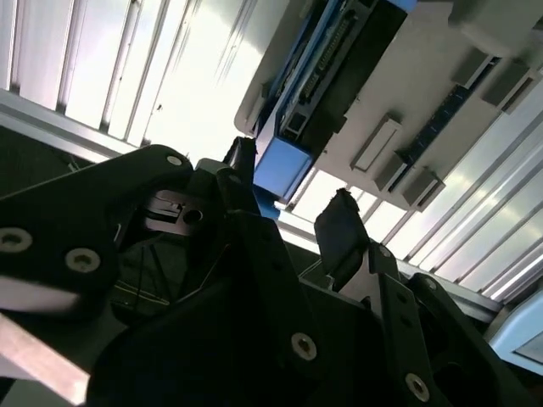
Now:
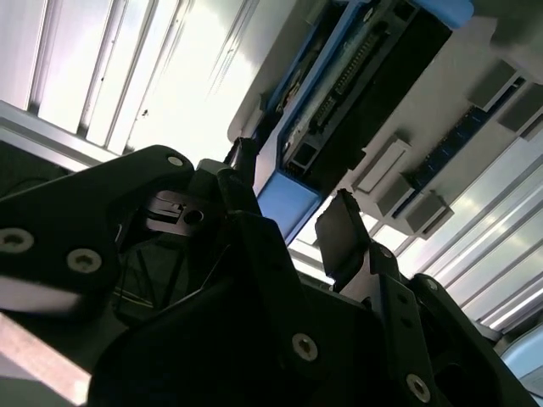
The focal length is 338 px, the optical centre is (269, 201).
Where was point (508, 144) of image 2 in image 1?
[493, 119]
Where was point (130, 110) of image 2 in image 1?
[146, 106]
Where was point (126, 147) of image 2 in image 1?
[144, 139]
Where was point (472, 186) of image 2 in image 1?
[462, 161]
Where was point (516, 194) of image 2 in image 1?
[505, 167]
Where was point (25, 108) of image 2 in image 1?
[53, 109]
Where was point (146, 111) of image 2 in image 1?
[160, 106]
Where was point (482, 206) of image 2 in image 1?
[473, 180]
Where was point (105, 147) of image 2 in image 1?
[125, 140]
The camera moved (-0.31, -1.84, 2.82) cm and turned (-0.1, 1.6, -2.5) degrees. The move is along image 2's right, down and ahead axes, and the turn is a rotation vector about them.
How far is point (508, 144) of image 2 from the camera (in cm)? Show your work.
In image 1: (493, 119)
Lens distortion: small
Corrected for the turn = (493, 119) rotated by (0.1, -1.6, 2.5) degrees = (483, 129)
Disparity in x = 483 − 508 = -25 px
Pixels from centre = 483 − 269 = 214 px
Depth = (focal length × move right − pixels from centre × move ahead) / disparity = (338 × (-0.31) − 214 × 2.82) / (-25) = (-104.78 − 603.48) / (-25) = -708.26 / (-25) = 28.3 cm
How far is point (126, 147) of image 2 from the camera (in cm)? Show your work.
In image 1: (144, 139)
Lens distortion: small
Corrected for the turn = (144, 139) rotated by (0.1, -1.6, 2.5) degrees = (136, 132)
Disparity in y = 132 − 147 = -15 px
Pixels from centre = 132 − 201 = -69 px
Depth = (focal length × move down − pixels from centre × move ahead) / disparity = (338 × (-1.84) − (-69) × 2.82) / (-15) = (-621.92 − (-194.58)) / (-15) = -427.34 / (-15) = 28.5 cm
